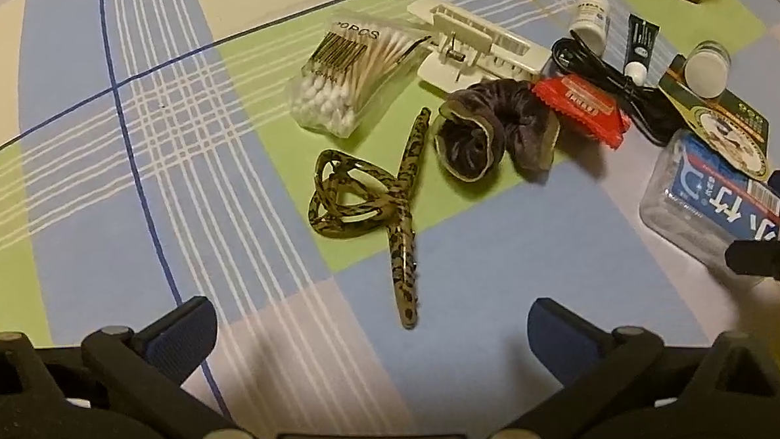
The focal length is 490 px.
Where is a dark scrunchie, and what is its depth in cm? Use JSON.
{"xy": [471, 116], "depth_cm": 21.5}
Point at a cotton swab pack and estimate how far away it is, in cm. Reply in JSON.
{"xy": [361, 54], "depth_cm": 25.2}
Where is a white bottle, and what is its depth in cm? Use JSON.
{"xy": [591, 6], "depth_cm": 28.5}
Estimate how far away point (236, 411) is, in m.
0.19
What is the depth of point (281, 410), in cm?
19.4
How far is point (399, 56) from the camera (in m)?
0.26
